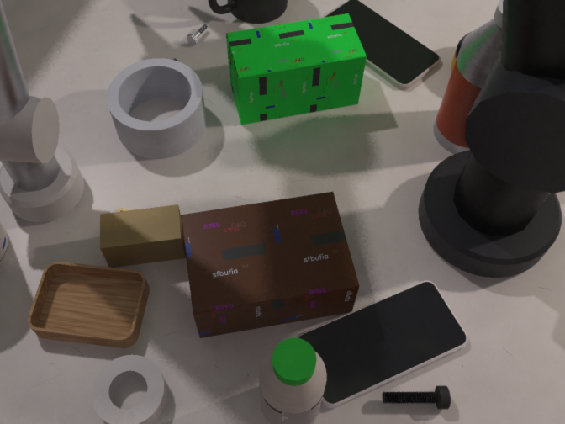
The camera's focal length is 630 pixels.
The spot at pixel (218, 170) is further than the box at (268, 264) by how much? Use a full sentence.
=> The depth of the spot at pixel (218, 170) minus the depth of the box at (268, 264) comes out to 12.1 centimeters.
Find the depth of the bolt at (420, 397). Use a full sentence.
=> The scene depth at the bolt at (420, 397) is 52.5 centimeters.
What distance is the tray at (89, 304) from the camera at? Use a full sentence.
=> The camera sees the tray at (89, 304) at a depth of 57.5 centimeters.
